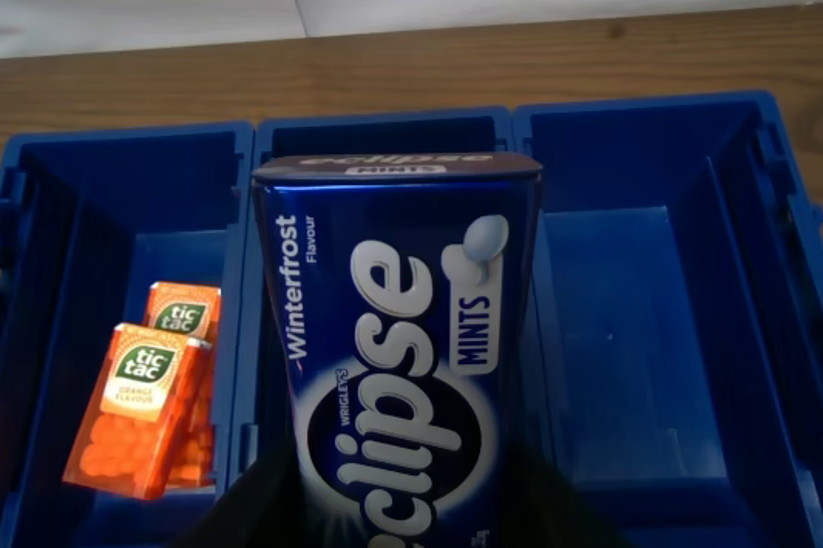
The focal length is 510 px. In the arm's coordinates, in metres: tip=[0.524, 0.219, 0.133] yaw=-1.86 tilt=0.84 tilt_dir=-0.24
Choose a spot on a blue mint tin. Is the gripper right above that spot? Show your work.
Blue mint tin: pixel (394, 355)
Going straight down, the gripper lands at: (416, 437)
Gap right in the image ≈ -0.002 m
Gap up in the image ≈ 0.009 m
Image right, in the arm's axes = (cos(yaw), sin(yaw)) = (cos(-1.86), sin(-1.86)) = (-0.285, -0.958)
Image up, in the arm's axes = (-sin(yaw), cos(yaw)) = (0.958, -0.285)
Move = gap right × image right + gap up × image up = -0.002 × (-0.285, -0.958) + 0.009 × (0.958, -0.285) = (0.009, -0.001) m
New position = tip + move = (0.524, 0.219) + (0.009, -0.001) = (0.533, 0.218) m
Length of the move = √(0.009² + (-0.001)²) = 0.009 m
Lined up (within 0.02 m)? 0.009 < 0.02, so yes
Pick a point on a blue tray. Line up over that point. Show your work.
Blue tray: pixel (519, 131)
Going straight down, the gripper lands at: (416, 437)
Gap right in the image ≈ 0.033 m
Gap up in the image ≈ 0.114 m
Image right, in the arm's axes = (cos(yaw), sin(yaw)) = (cos(-1.86), sin(-1.86)) = (-0.285, -0.958)
Image up, in the arm's axes = (-sin(yaw), cos(yaw)) = (0.958, -0.285)
Move = gap right × image right + gap up × image up = 0.033 × (-0.285, -0.958) + 0.114 × (0.958, -0.285) = (0.100, -0.064) m
New position = tip + move = (0.524, 0.219) + (0.100, -0.064) = (0.624, 0.155) m
Length of the move = √(0.100² + (-0.064)²) = 0.119 m
Lined up before the move (within 0.02 m)? 0.119 ≥ 0.02, so no
